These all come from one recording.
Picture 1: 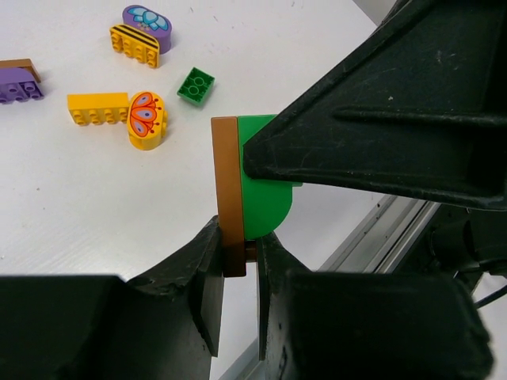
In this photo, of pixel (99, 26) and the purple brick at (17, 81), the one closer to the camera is the purple brick at (17, 81).
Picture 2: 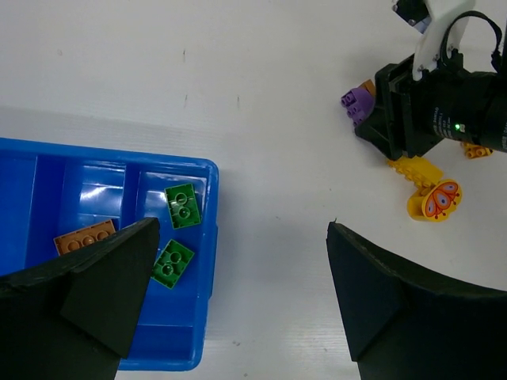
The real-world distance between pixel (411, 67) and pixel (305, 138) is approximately 15 centimetres.
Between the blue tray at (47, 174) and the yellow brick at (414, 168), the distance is 42 centimetres.
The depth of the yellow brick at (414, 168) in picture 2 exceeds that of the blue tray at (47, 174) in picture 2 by 7 centimetres.
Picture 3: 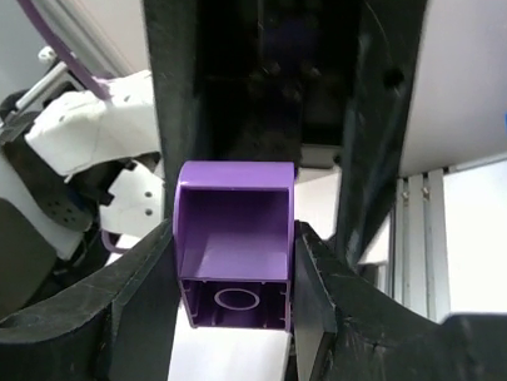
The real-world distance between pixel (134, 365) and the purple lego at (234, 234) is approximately 5 centimetres.
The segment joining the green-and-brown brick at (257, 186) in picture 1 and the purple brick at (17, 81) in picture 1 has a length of 35 centimetres.
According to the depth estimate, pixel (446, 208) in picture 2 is 39 centimetres from the camera.
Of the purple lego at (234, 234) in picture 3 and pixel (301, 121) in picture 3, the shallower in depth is the purple lego at (234, 234) in picture 3.
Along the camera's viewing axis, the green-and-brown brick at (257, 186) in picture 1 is 12 centimetres out.
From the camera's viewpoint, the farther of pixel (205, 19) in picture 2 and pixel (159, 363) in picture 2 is pixel (205, 19) in picture 2.
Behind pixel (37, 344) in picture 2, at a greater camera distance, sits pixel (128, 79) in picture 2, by 30 centimetres.
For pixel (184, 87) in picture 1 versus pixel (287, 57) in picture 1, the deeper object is pixel (287, 57) in picture 1.
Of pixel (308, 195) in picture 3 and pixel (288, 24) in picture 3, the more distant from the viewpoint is pixel (308, 195) in picture 3.
